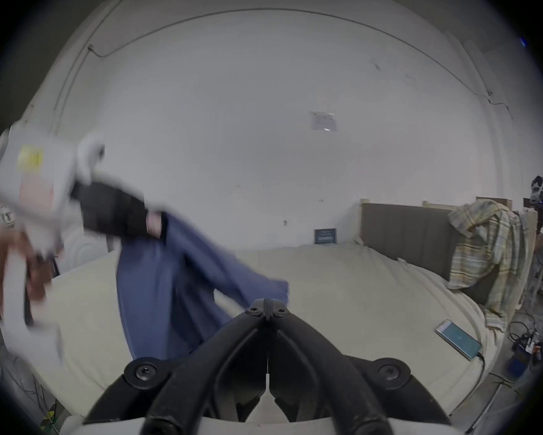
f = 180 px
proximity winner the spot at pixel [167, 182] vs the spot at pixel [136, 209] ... spot at pixel [136, 209]
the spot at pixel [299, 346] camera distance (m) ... 0.06
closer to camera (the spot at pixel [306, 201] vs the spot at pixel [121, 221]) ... spot at pixel [121, 221]
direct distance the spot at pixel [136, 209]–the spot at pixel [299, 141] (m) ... 1.25
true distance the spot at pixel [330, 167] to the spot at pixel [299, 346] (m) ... 1.33
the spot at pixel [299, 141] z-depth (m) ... 1.22
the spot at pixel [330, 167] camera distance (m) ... 1.25
